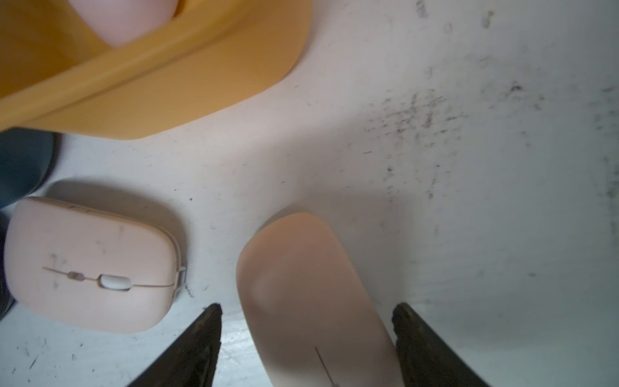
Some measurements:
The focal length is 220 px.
### Tell me the sideways distance I'd have to cover to line up with the yellow bin at 80,86. I need it in inches.
left: 2.5 inches

